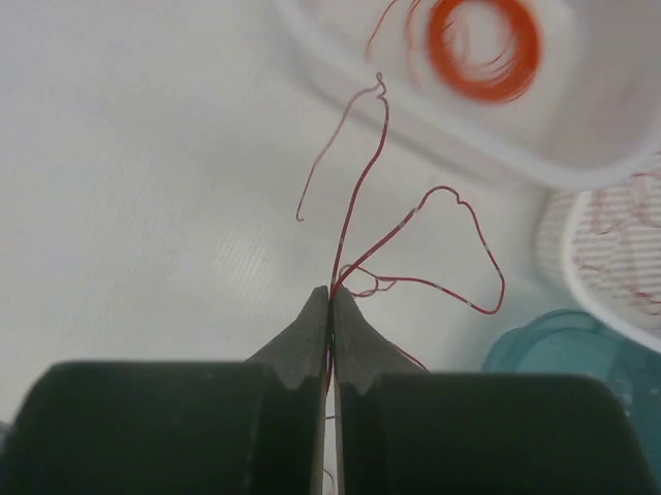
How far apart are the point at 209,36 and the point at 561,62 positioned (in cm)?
39.5

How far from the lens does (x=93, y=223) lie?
410 millimetres

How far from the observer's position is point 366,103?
0.43 meters

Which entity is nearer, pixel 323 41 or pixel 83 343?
pixel 323 41

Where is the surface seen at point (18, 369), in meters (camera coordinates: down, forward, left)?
(0.118, 0.403, 0.317)

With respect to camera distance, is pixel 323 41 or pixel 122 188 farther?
pixel 122 188

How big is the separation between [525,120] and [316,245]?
278 millimetres

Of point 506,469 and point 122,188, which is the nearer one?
point 506,469

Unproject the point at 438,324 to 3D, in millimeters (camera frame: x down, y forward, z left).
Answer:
(80, 449, -119)

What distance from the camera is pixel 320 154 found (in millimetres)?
434

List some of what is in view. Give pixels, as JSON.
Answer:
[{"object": "thin red cable", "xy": [356, 192]}, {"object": "orange ring coil", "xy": [483, 46]}]

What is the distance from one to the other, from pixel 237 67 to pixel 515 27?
12.53 inches

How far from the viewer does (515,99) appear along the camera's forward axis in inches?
17.90

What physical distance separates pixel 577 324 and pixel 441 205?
0.18 meters

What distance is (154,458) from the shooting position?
0.03 meters

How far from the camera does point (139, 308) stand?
0.41 metres

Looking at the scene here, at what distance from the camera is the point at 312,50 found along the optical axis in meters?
0.29

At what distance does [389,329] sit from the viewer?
44.3cm
